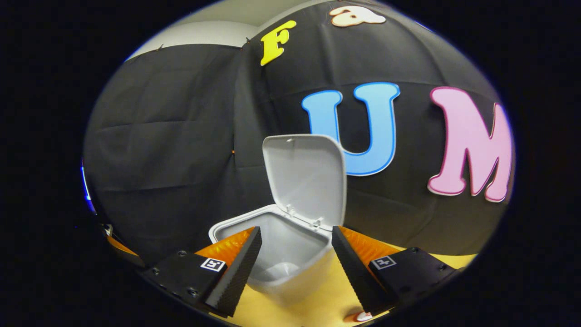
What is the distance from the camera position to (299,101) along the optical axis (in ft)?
1.58

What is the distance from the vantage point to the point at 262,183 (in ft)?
2.47

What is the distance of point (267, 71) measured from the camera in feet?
1.80

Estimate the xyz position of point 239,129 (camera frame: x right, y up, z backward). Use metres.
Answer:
(-0.269, 0.222, -0.667)

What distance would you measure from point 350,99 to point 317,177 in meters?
0.28

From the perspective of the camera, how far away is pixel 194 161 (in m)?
0.57

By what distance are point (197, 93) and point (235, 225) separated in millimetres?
747

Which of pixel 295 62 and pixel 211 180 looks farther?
pixel 211 180

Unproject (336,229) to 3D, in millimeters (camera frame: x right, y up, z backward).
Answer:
(45, -72, -131)

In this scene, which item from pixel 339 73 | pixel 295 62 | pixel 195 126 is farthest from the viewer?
pixel 195 126

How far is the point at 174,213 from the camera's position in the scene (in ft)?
1.87

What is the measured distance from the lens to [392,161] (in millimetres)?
311

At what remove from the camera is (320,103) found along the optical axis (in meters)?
0.42

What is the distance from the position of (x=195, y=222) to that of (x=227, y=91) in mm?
835

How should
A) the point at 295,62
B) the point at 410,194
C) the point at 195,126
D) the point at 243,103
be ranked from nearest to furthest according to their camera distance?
the point at 410,194 < the point at 295,62 < the point at 195,126 < the point at 243,103

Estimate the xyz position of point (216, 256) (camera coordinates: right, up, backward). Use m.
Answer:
(-0.057, -0.075, -0.076)

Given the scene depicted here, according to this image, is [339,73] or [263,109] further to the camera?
[263,109]

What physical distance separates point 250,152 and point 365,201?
57.8 centimetres

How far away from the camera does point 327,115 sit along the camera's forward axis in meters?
0.42

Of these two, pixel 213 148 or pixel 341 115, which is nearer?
pixel 341 115

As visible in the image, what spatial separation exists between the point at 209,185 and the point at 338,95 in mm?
703

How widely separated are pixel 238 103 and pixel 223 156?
31.9 centimetres

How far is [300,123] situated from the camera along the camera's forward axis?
1.710 feet
